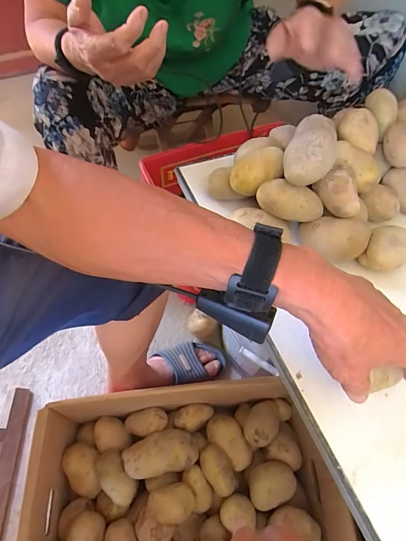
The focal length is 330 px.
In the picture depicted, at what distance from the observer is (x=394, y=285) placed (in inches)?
16.61

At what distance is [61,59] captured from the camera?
0.426 meters

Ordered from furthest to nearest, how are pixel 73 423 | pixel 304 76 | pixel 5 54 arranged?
1. pixel 5 54
2. pixel 304 76
3. pixel 73 423

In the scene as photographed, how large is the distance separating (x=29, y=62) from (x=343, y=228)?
1.184m

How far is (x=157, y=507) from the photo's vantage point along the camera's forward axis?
44.6cm

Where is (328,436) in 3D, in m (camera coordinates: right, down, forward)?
(0.122, 0.162, 0.323)

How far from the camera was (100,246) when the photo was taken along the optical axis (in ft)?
0.795

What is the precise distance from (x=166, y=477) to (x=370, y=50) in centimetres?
85.7

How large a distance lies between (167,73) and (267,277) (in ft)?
1.994

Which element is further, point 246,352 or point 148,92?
point 148,92

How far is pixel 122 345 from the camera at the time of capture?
1.531ft

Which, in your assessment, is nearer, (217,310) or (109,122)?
(217,310)

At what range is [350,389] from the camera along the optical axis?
28.9 centimetres

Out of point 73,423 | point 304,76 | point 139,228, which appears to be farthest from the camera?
point 304,76

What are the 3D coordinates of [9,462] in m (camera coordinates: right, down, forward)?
(-0.374, 0.370, 0.616)

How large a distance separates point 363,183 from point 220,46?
408 mm

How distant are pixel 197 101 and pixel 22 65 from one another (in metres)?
0.716

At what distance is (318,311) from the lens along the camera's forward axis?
0.236 meters

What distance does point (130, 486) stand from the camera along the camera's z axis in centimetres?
47.7

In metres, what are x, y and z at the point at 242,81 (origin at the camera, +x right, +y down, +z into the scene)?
(0.088, -0.430, 0.759)

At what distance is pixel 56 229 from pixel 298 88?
2.331ft

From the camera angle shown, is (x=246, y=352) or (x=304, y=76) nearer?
(x=246, y=352)

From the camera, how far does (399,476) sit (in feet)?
1.016
